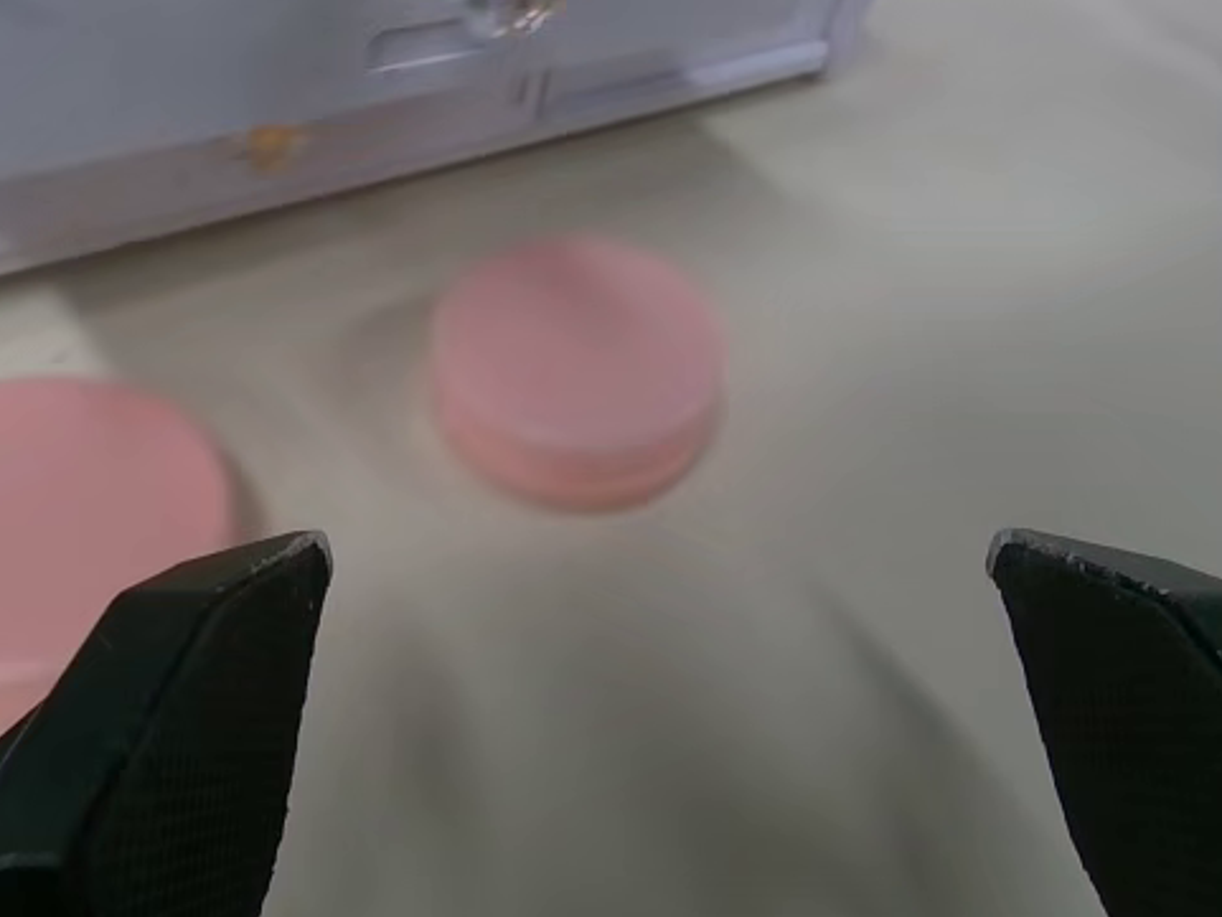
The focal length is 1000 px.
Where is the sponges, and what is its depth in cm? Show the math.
Position in the image: (575, 364)
Edge pixels: (431, 357), (721, 391)
Size in the image = sqrt((721 - 431)^2 + (391 - 357)^2) = 292 px
True size: about 5.3 cm
Depth = focal length * true size / size in the image = 1000 * 5.3 / 292 = 18.2 cm
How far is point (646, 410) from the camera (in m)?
0.178
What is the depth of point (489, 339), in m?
0.182
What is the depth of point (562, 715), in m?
0.148
